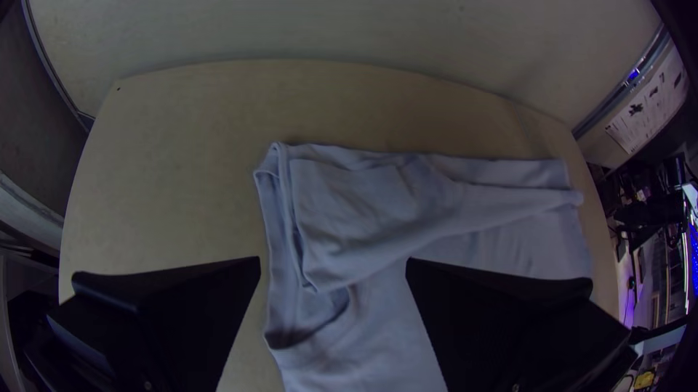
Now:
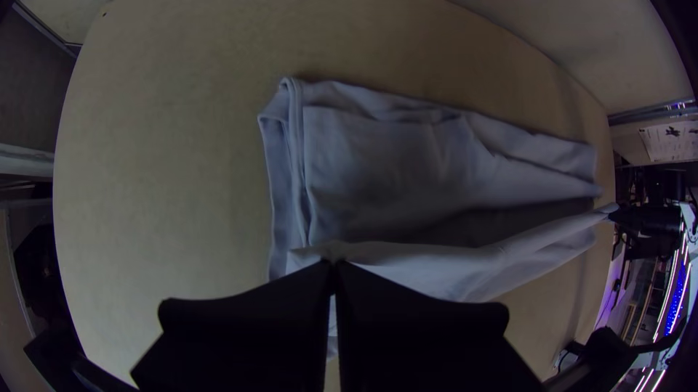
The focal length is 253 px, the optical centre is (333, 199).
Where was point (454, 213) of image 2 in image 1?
[434, 236]
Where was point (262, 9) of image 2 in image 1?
[250, 92]
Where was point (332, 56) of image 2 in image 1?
[309, 126]
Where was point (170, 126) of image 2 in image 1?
[178, 183]
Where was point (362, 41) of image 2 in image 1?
[331, 112]
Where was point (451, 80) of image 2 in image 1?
[409, 132]
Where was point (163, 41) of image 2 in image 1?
[171, 115]
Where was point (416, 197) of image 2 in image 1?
[395, 226]
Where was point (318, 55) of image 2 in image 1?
[297, 126]
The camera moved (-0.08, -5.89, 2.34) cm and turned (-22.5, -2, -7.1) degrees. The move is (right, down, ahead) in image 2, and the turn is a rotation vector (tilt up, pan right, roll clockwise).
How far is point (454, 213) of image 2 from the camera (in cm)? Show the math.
Match in image 1: (434, 236)
Lens distortion: too large to triangulate
Depth ~ 22.6 cm
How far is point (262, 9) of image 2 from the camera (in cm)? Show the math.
Match in image 1: (250, 92)
Lens distortion: too large to triangulate
Depth ~ 20.0 cm
